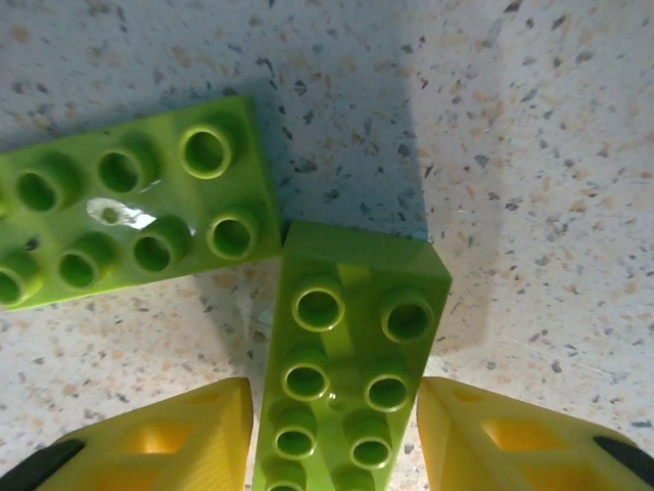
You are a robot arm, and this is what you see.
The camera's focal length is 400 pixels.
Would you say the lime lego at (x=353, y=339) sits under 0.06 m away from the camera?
no
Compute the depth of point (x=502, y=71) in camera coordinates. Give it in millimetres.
77 mm
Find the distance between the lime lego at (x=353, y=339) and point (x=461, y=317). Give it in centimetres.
3.4 cm
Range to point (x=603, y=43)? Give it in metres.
0.075 m
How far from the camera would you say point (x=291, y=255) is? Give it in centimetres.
7.2 cm
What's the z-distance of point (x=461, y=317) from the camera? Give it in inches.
3.8 in
